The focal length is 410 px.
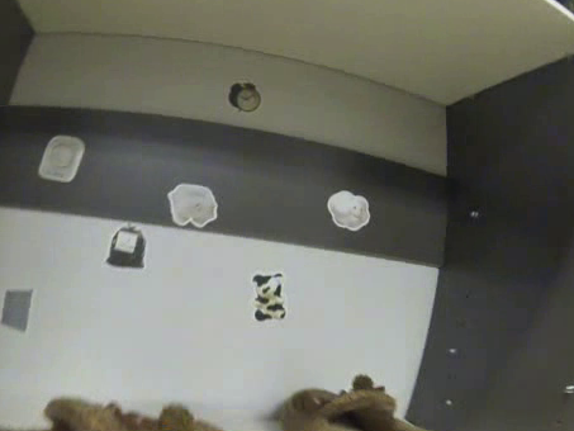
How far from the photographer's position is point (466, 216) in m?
0.399

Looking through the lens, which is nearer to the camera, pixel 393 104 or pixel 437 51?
pixel 437 51

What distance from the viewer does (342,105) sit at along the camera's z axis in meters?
0.415

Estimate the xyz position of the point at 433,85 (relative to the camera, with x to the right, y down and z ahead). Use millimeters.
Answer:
(170, -169, 417)

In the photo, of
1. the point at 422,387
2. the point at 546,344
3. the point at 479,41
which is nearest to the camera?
the point at 546,344

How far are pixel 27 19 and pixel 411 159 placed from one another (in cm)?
43.0

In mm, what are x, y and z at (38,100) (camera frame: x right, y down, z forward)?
(-224, -136, 319)

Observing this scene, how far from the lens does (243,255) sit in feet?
1.202

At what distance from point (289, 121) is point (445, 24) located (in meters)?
0.191

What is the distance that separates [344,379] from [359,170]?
0.243 metres

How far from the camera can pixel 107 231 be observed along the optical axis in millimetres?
331

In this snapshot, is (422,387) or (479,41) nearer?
(479,41)

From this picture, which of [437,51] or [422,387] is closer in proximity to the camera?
[437,51]

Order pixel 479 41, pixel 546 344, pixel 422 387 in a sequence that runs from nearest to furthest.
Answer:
pixel 546 344 → pixel 479 41 → pixel 422 387

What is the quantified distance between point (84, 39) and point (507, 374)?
1.724 feet

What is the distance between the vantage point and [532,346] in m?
0.270

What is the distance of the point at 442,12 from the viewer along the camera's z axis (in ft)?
0.923

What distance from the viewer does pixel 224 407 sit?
34.8 cm

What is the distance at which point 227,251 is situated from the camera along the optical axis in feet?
1.189

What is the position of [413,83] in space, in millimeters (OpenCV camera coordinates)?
(148, -172, 422)

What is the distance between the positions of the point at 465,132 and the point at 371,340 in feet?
0.912

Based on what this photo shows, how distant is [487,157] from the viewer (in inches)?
14.91

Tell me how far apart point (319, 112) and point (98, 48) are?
233 millimetres
